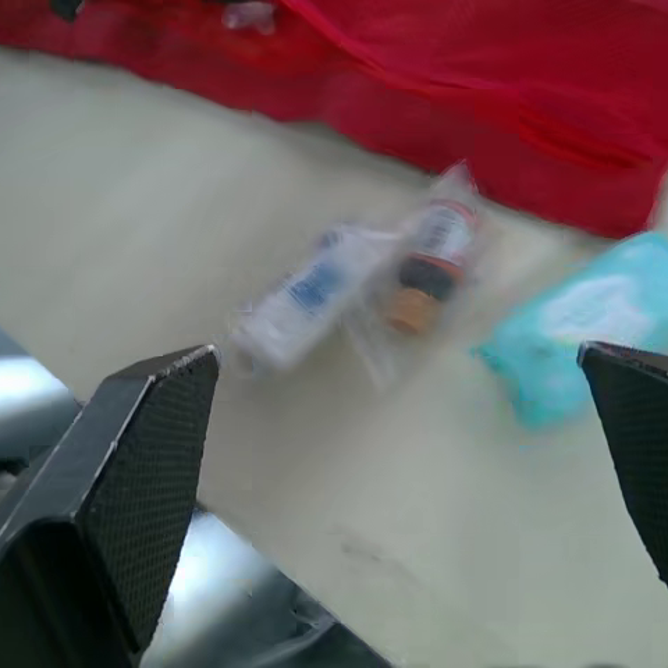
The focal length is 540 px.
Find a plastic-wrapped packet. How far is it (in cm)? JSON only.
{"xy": [407, 302], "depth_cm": 22.3}
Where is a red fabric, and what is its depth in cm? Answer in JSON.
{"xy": [565, 98], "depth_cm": 24.0}
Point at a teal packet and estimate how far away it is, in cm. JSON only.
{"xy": [639, 295], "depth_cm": 18.4}
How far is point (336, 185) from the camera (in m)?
0.263
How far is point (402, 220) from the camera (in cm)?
24.7
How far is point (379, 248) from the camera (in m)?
0.230
